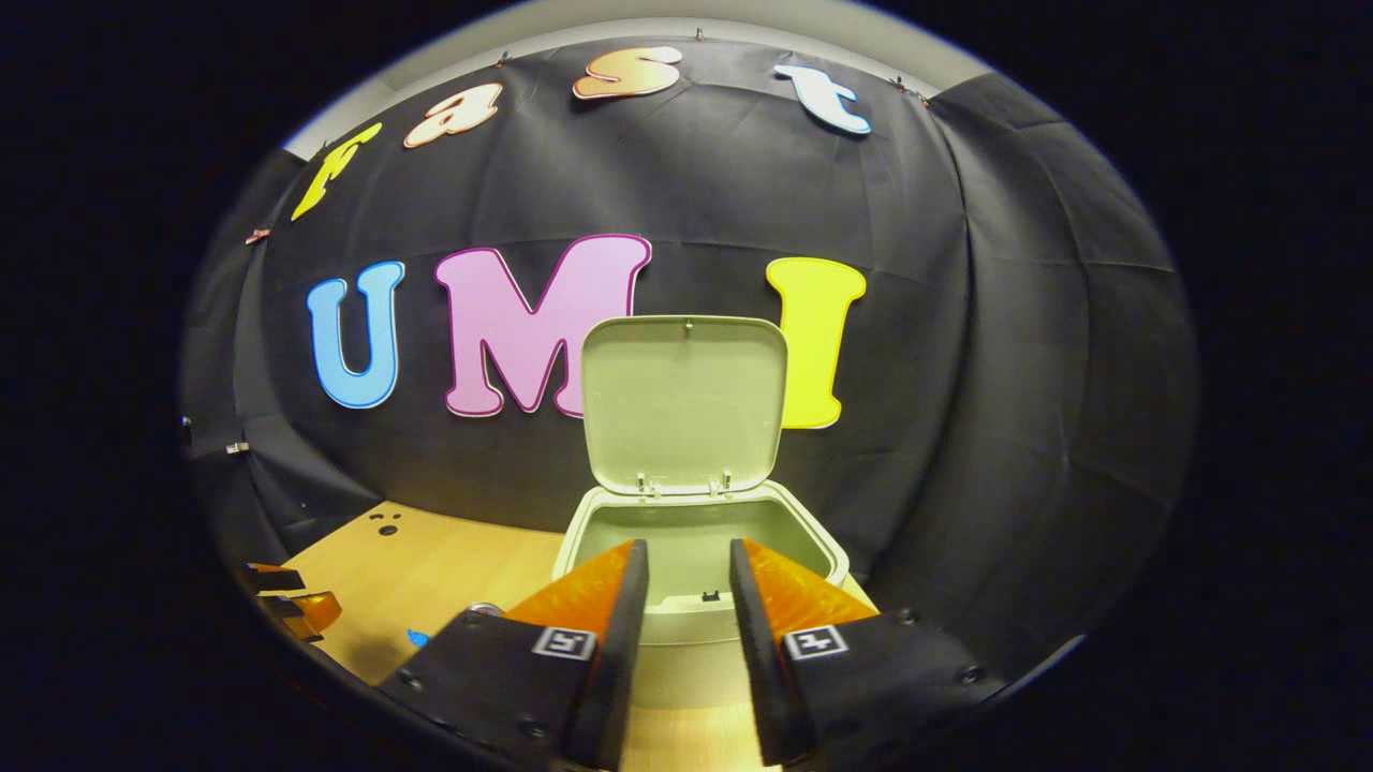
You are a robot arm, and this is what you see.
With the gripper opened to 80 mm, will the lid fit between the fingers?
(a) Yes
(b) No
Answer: (b) No
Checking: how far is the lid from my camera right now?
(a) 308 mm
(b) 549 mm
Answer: (a) 308 mm
